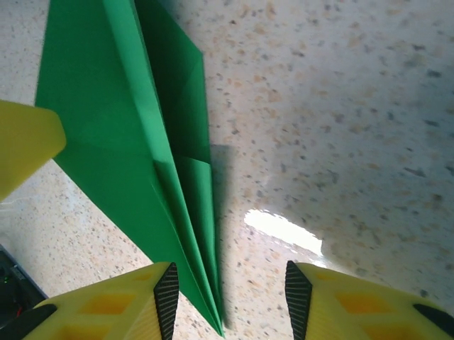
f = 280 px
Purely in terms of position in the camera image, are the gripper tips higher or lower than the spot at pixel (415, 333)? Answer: The gripper tips are higher in the camera image.
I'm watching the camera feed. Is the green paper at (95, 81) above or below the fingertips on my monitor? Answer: The green paper at (95, 81) appears above the fingertips in the picture.
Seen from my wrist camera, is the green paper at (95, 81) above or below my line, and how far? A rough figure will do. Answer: A correction of 2 inches up.
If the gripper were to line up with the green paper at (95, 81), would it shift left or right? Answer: The answer is left.
